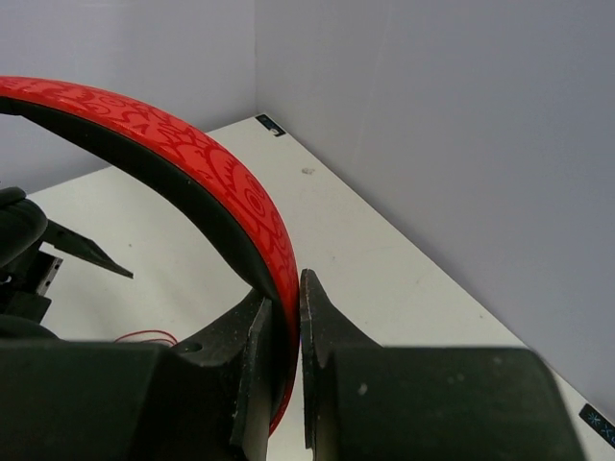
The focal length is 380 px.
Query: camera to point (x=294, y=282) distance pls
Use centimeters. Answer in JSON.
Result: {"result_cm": 12.1}
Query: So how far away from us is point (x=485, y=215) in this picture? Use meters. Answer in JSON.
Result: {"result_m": 0.655}
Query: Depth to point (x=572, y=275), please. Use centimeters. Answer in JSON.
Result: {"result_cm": 57.5}
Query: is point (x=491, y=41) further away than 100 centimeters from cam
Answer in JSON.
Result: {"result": false}
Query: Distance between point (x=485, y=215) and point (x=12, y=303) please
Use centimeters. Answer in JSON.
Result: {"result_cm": 67.7}
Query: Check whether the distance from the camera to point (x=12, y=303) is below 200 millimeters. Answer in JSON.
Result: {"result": false}
